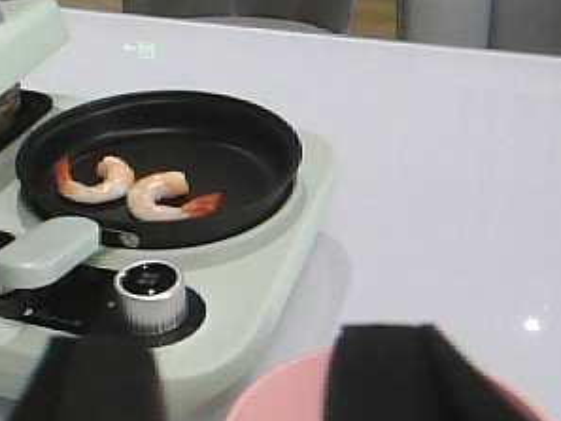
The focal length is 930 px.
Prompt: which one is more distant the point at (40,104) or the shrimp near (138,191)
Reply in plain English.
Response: The point at (40,104) lies farther out.

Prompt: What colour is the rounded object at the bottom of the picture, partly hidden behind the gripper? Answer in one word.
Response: Pink

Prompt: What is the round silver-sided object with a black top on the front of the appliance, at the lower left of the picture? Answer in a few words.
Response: A control knob

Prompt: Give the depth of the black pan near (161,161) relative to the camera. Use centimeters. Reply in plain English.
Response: About 57.2 cm from the camera.

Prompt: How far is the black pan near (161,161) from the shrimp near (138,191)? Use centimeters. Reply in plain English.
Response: approx 5.5 cm

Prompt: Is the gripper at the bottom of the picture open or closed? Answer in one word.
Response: Open

